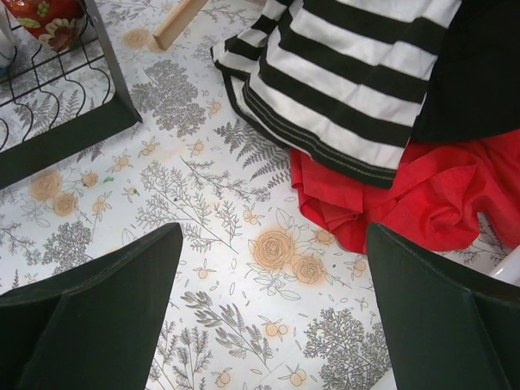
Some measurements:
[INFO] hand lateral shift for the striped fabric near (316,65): Right 35 millimeters.
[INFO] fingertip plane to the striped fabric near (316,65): 183 millimeters.
